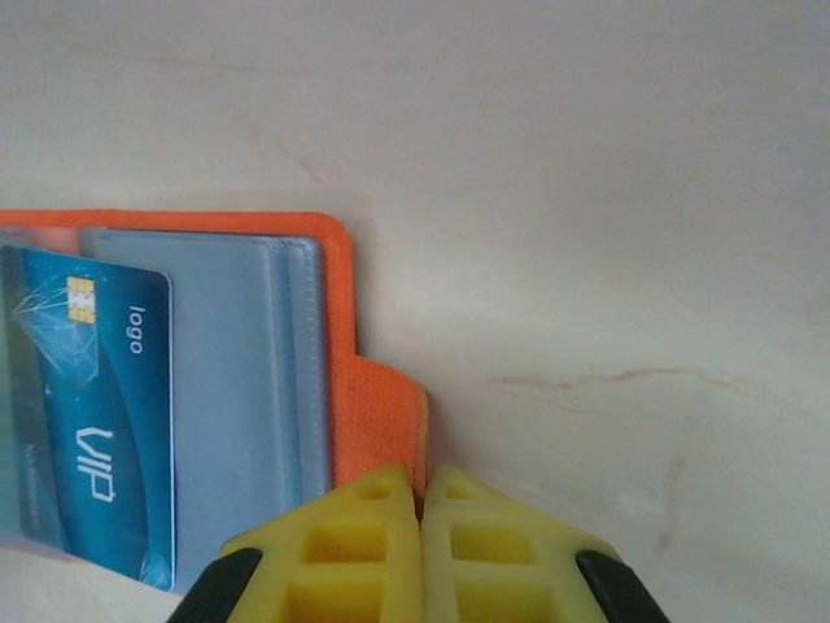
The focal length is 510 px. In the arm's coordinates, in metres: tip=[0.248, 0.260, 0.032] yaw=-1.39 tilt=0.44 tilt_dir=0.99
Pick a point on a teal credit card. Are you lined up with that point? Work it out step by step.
Teal credit card: at (84, 321)
Where the gripper would land: (447, 450)
Error right in the picture ~ -0.091 m
Error up in the picture ~ 0.025 m
Picture right, in the arm's axes = (cos(yaw), sin(yaw)) = (cos(-1.39), sin(-1.39)) = (0.180, -0.984)
Picture up, in the arm's axes = (-sin(yaw), cos(yaw)) = (0.984, 0.180)
Move = error right * picture right + error up * picture up = -0.091 * (0.180, -0.984) + 0.025 * (0.984, 0.180) = (0.008, 0.094) m
New position = tip + move = (0.248, 0.260) + (0.008, 0.094) = (0.256, 0.354) m
Length of the move = sqrt(0.008**2 + 0.094**2) = 0.094 m
Lined up (within 0.02 m)? 0.094 >= 0.02, so no
